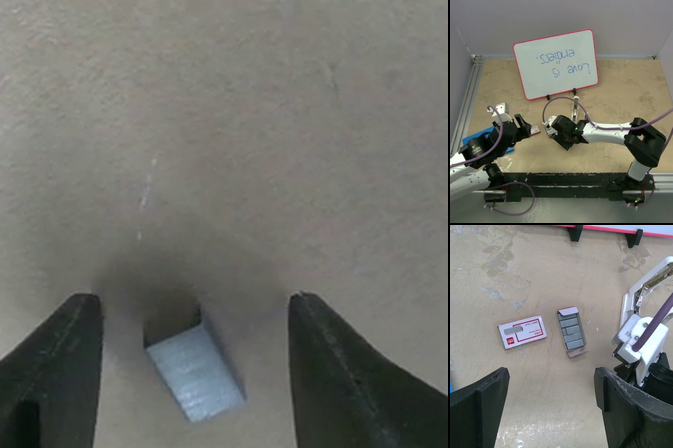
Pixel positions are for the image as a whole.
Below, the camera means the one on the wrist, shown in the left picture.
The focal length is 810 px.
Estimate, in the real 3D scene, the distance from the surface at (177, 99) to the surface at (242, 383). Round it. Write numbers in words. Six centimetres.
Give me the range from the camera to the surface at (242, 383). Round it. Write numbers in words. Seventeen centimetres.
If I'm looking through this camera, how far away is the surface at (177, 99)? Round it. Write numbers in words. Fourteen centimetres.
